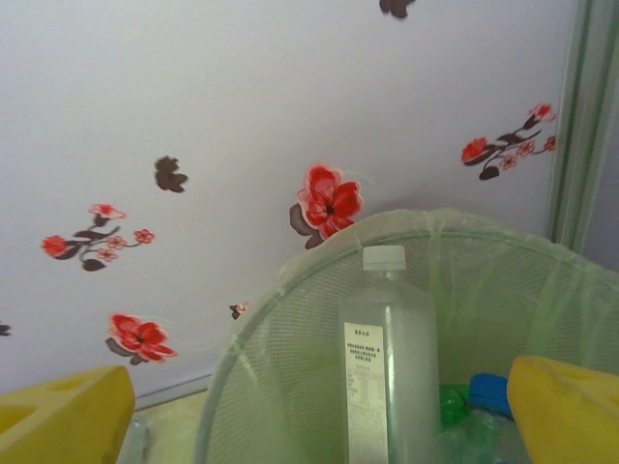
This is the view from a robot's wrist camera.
Operator: Measure the bin at (280, 366) to the spot at pixel (419, 217), straight line. (Unit: millimetres)
Robot: About 151 millimetres.
Operator: Camera distance of the bin at (280, 366)? (Unit: millimetres)
Robot: About 277 millimetres.
Operator: Can you see whether the spot at pixel (110, 448) or the spot at pixel (378, 391) is farther from the camera?
Robot: The spot at pixel (378, 391).
Operator: Where along the depth axis is the spot at pixel (200, 315), counting from the camera? (Unit: millimetres)
Robot: About 518 millimetres.
Operator: Please determine how far apart the spot at pixel (110, 448) and the spot at pixel (399, 218) are. (Unit: millimetres)
Robot: About 235 millimetres.
Operator: What's the depth to the spot at pixel (537, 227)? (Unit: millimetres)
Robot: About 499 millimetres.
